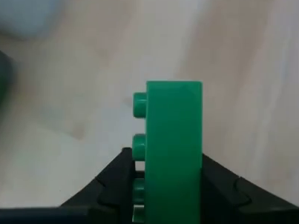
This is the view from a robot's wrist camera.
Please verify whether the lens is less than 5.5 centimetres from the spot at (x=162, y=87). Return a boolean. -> False
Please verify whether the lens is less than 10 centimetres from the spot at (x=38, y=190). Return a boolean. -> False
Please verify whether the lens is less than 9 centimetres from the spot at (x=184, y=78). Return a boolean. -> False
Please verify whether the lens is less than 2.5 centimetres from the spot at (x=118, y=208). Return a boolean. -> False
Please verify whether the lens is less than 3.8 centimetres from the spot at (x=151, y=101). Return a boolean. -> False
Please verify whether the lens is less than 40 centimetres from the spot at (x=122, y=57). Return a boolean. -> True
